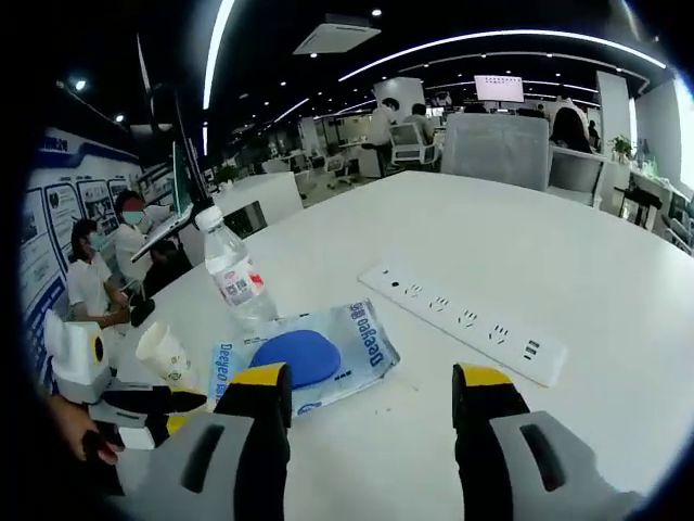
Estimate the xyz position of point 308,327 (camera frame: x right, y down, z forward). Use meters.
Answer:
(-0.069, 0.075, 0.266)

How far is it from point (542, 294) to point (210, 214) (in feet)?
1.421

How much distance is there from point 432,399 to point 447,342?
0.071m

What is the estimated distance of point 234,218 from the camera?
1.853 m

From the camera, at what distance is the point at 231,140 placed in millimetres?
3923

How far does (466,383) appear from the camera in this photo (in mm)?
77

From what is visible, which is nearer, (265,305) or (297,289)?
(265,305)

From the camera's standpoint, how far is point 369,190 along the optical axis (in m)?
0.805

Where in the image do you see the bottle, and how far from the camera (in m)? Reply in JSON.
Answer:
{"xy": [233, 278], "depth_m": 0.233}

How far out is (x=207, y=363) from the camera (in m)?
0.253

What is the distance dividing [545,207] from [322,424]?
682mm

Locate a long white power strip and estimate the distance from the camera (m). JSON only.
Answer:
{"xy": [466, 320], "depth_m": 0.249}

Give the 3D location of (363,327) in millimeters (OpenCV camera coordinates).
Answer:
(-1, 67, 244)

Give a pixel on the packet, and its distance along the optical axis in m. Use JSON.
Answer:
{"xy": [362, 345], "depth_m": 0.226}

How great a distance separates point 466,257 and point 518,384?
0.757ft

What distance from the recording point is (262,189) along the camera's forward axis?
1950mm

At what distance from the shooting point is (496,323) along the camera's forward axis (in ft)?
0.764

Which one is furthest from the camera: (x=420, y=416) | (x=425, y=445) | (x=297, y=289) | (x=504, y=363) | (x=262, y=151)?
(x=262, y=151)

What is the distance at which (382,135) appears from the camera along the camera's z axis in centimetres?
318.6

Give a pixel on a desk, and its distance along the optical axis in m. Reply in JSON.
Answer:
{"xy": [315, 261], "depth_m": 0.437}

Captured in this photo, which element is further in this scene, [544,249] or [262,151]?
[262,151]
